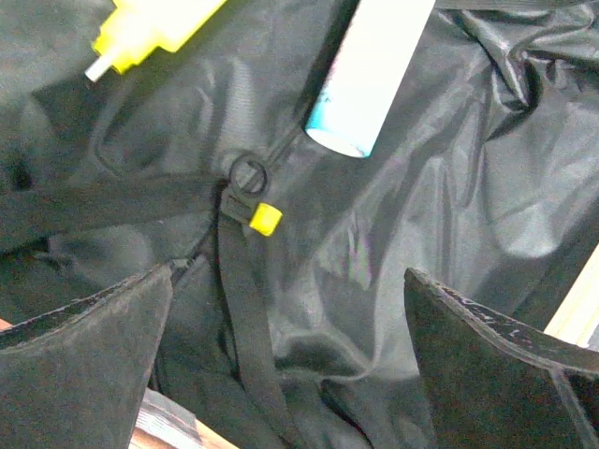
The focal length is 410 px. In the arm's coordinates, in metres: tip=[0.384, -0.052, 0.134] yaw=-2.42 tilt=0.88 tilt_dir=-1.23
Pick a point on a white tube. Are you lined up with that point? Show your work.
White tube: pixel (387, 22)
Going straight down, the gripper lands at: (220, 241)
Offset right in the picture ≈ 0.095 m
Offset up in the picture ≈ 0.134 m
Picture right, in the arm's axes = (cos(yaw), sin(yaw)) = (cos(-2.42), sin(-2.42)) = (-0.751, -0.661)
Picture up, in the arm's axes = (-sin(yaw), cos(yaw)) = (0.661, -0.751)
Move = offset right × picture right + offset up × picture up = 0.095 × (-0.751, -0.661) + 0.134 × (0.661, -0.751) = (0.017, -0.163) m
Goal = tip + move = (0.384, -0.052) + (0.017, -0.163) = (0.401, -0.215) m
Distance to move = √(0.017² + (-0.163)²) = 0.164 m
Lined up (within 0.02 m)? 0.164 ≥ 0.02, so no
